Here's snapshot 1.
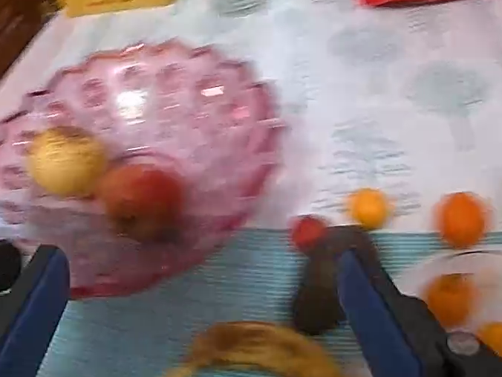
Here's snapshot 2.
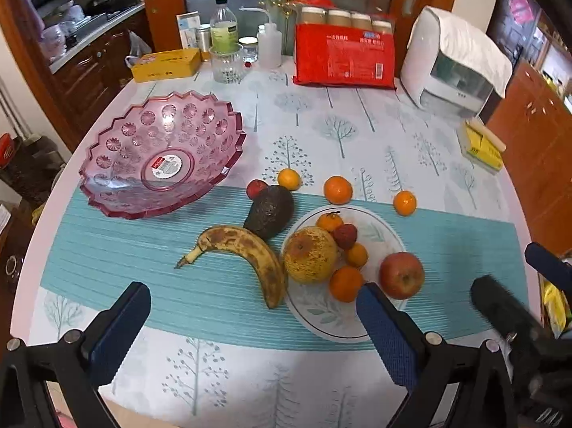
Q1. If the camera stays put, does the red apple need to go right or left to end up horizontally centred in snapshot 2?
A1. Left

